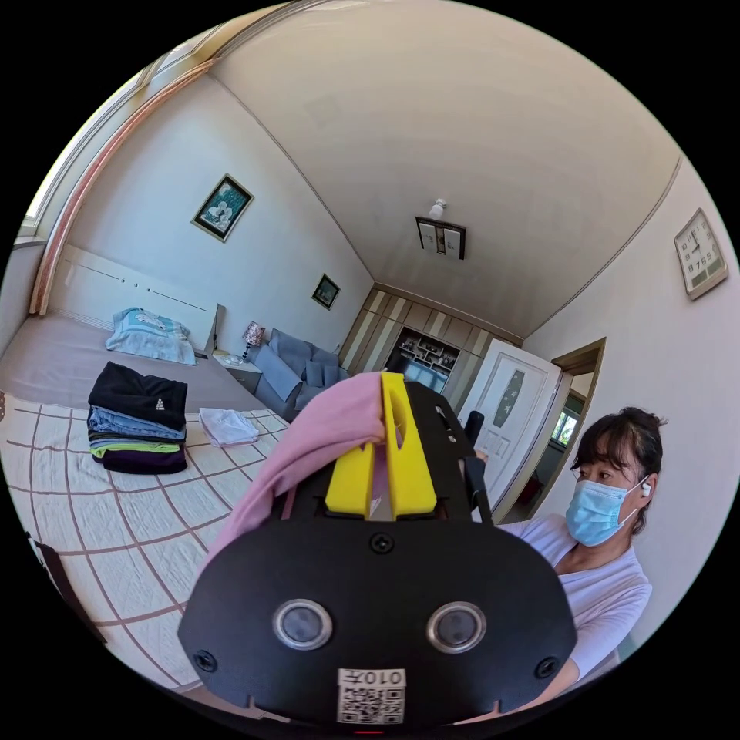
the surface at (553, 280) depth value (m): 1.72
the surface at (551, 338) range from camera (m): 2.17
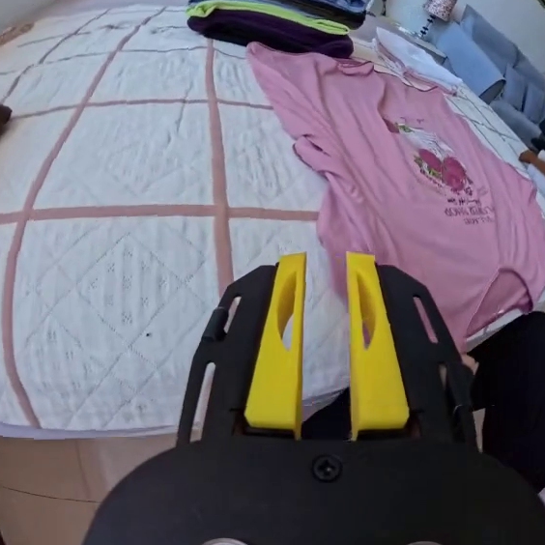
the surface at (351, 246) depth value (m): 0.24
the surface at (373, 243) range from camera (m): 0.25
